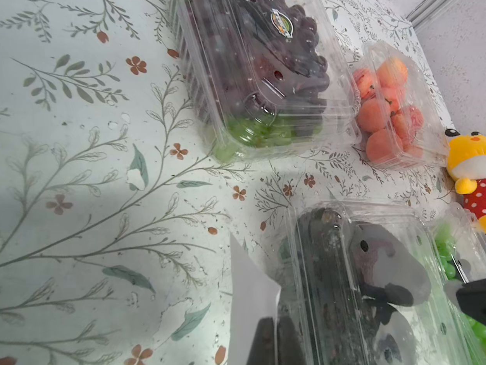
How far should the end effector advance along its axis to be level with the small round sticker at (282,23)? around 17.5 centimetres
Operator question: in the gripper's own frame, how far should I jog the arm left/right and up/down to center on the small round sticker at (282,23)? right 0.1 centimetres and up 10.1 centimetres
